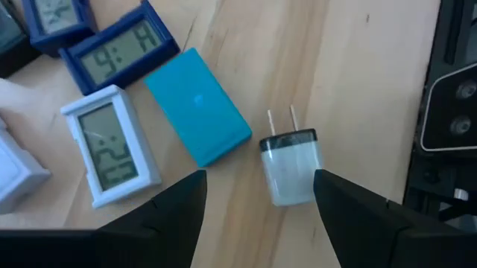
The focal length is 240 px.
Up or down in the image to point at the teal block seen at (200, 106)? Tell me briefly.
Needs to go up.
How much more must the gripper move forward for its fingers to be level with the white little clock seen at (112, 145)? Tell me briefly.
29 millimetres more.
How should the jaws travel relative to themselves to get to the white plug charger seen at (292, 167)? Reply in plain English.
Looks like 15 millimetres to the right, 1 millimetre up and 9 millimetres forward.
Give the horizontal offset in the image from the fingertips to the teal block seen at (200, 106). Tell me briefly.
Roughly 33 millimetres to the left.
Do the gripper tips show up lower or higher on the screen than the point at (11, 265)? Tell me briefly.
In the photo, the gripper tips appear higher than the point at (11, 265).
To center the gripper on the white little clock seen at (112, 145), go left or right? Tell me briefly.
Left, I think.
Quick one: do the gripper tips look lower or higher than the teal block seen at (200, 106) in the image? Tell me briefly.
In the image, the gripper tips appear lower than the teal block seen at (200, 106).
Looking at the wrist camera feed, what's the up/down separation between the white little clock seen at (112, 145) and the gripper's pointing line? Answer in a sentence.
Jog 4 millimetres up.
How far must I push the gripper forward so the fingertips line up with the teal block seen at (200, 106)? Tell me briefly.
Around 35 millimetres to go.
